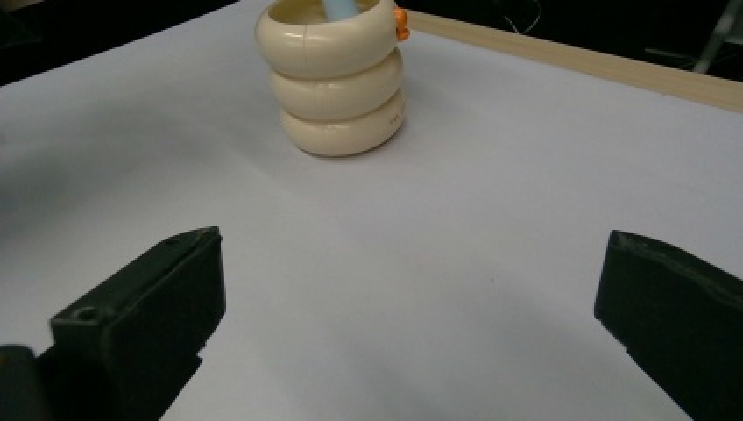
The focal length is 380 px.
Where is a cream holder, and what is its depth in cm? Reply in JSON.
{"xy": [333, 60], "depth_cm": 24.0}
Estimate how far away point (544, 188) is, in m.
0.25
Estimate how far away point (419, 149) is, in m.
0.29
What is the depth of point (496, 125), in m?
0.30
